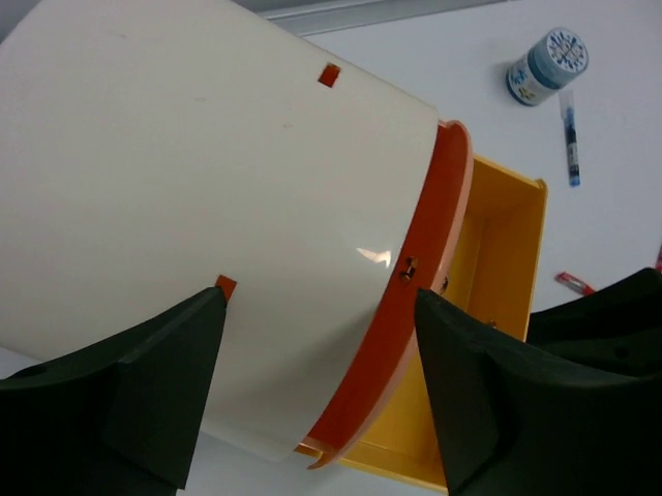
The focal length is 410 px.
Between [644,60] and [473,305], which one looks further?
[644,60]

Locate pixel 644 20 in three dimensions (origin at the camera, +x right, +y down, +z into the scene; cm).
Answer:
(49.4, -36.4, 64.1)

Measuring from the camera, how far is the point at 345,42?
479 millimetres

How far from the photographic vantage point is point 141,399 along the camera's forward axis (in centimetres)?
8.7

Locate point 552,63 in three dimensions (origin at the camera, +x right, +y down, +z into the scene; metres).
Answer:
(0.257, -0.218, 0.472)

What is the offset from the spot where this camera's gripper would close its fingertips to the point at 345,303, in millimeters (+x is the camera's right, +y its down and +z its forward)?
(11, 4, 20)

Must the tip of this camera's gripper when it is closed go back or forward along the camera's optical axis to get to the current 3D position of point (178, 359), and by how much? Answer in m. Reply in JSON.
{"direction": "back", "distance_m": 0.042}

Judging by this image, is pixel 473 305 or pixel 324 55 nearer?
pixel 324 55

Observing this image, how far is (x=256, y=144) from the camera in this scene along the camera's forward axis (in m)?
0.161

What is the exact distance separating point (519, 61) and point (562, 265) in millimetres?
265

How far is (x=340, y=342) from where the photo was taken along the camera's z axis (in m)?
0.174

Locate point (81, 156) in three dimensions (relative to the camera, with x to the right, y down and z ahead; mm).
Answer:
(-93, -34, 147)

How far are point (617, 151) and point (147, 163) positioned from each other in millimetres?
631

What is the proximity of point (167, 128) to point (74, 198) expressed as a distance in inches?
1.67

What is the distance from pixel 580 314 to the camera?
0.296m

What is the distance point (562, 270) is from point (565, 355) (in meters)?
0.247

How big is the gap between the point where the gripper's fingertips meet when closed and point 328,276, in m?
0.019

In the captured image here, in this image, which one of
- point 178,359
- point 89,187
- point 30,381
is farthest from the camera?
point 89,187

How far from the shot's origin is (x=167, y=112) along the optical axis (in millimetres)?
154

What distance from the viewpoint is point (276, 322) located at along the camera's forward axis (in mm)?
166

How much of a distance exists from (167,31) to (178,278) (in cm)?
9.9

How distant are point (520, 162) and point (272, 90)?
436 millimetres

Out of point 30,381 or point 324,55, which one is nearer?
point 30,381

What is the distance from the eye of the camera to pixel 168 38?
0.160 m

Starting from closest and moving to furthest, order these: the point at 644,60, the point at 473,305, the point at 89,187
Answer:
1. the point at 89,187
2. the point at 473,305
3. the point at 644,60

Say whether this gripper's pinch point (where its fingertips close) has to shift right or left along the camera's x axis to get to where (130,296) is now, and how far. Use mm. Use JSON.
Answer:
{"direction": "left", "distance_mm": 73}

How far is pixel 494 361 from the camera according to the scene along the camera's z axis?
0.080 metres
